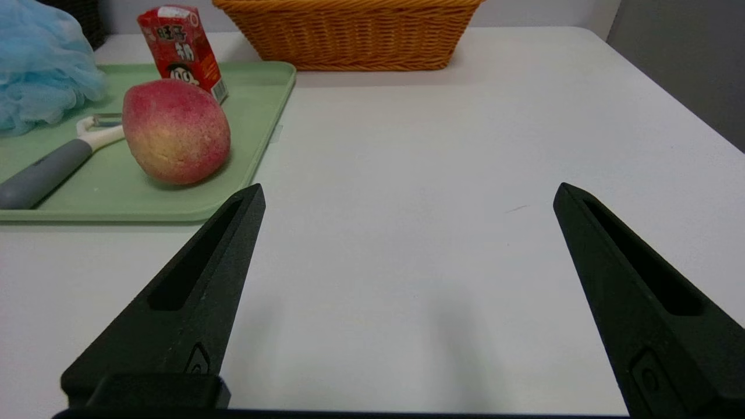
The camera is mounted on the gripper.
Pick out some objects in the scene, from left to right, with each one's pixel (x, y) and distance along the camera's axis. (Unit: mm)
1. blue mesh bath sponge: [48, 69]; 340 mm
2. green tray: [110, 186]; 295 mm
3. red peach: [177, 132]; 255 mm
4. red juice box: [180, 49]; 341 mm
5. brown wicker basket: [317, 35]; 410 mm

